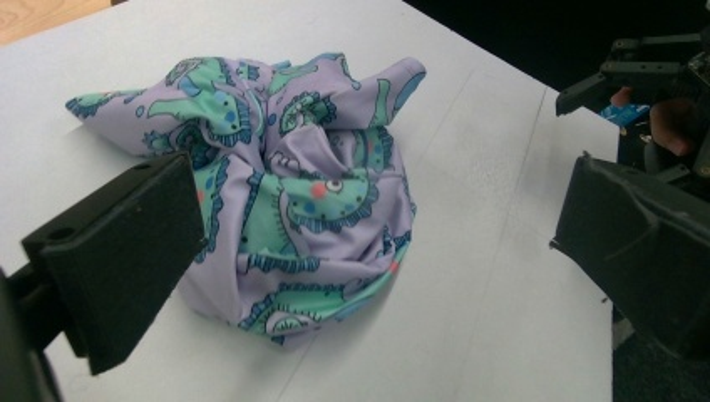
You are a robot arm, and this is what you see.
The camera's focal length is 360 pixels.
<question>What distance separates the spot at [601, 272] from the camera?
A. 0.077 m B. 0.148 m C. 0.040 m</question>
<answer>A</answer>
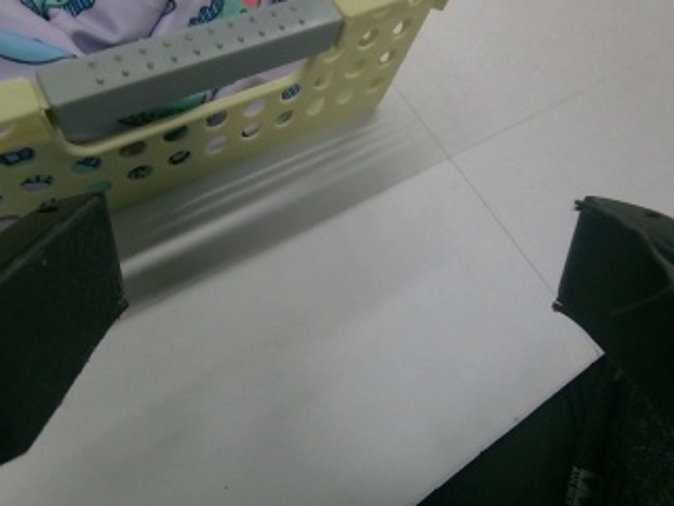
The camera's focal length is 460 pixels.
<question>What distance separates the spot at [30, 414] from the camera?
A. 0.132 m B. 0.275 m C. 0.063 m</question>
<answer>C</answer>
